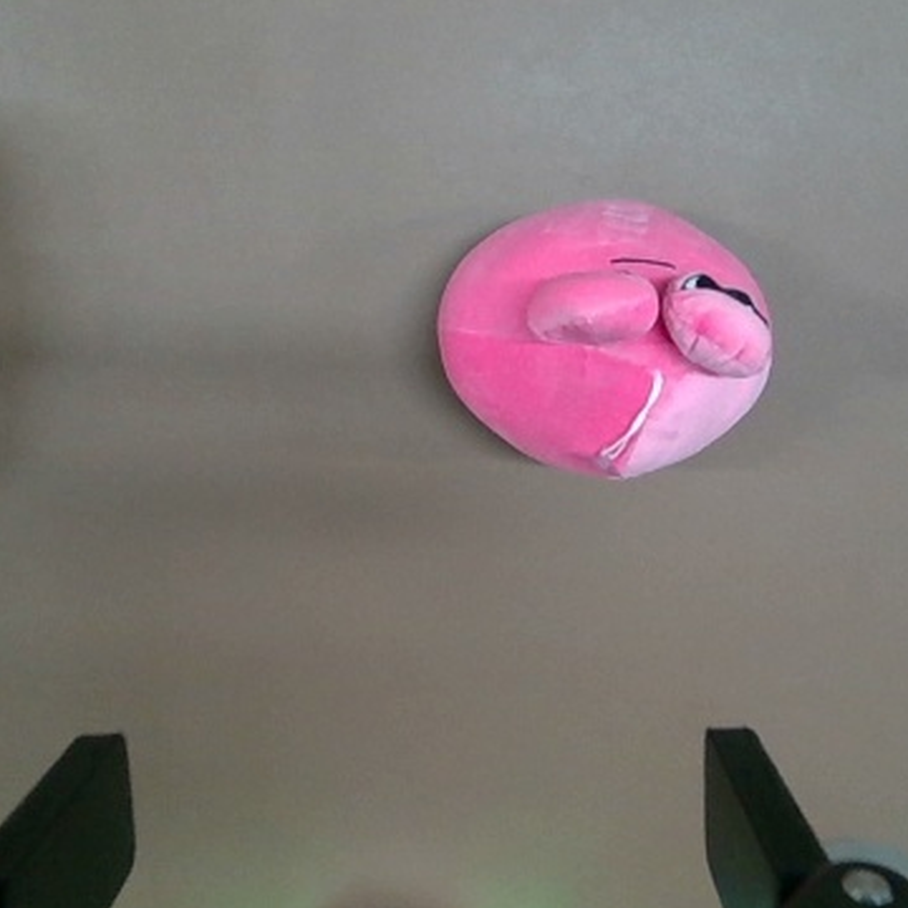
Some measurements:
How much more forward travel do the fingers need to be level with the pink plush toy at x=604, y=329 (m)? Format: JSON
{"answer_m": 0.289}
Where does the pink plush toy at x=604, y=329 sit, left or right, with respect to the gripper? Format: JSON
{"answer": "right"}
